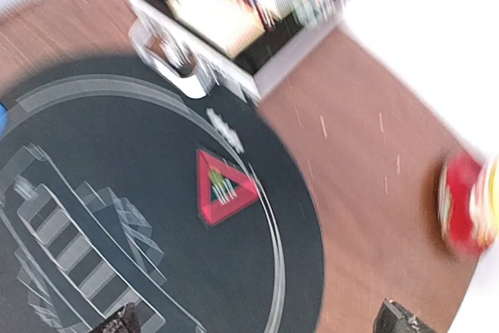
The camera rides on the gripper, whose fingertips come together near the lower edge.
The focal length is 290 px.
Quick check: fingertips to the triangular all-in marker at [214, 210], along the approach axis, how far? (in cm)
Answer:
18.5
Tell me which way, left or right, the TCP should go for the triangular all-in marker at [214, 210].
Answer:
left
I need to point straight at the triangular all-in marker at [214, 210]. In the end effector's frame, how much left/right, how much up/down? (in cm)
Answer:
left 4.4 / down 6.7
